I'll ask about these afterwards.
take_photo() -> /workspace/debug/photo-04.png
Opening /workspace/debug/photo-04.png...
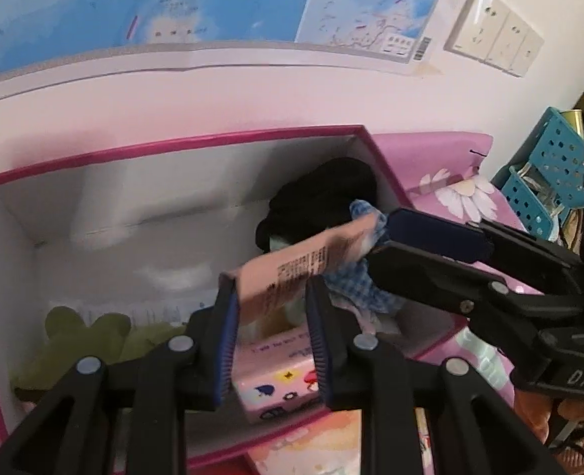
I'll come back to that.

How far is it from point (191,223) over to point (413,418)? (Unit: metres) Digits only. 0.232
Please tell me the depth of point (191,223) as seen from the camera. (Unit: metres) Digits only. 0.253
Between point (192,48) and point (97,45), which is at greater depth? point (192,48)
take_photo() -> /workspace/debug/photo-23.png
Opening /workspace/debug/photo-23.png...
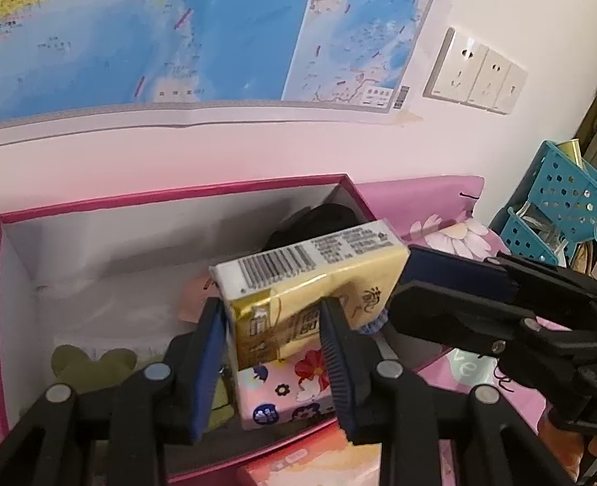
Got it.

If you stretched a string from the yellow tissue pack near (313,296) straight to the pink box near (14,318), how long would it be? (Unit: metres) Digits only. 0.192
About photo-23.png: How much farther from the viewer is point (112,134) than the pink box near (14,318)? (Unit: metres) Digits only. 0.054
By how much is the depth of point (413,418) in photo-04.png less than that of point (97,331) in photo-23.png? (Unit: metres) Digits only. 0.169
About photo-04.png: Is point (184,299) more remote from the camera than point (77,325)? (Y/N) Y
